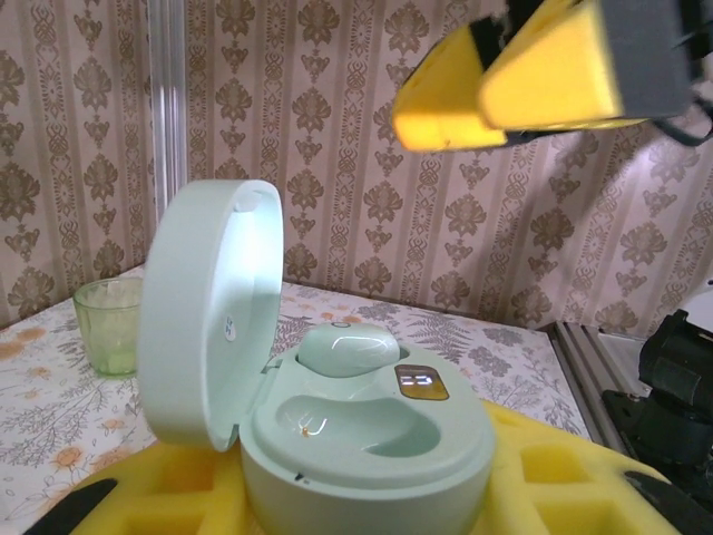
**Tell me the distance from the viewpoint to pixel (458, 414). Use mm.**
69

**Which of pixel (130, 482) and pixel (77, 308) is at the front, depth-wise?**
pixel (130, 482)

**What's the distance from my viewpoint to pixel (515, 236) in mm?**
721

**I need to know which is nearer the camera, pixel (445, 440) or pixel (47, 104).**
pixel (445, 440)

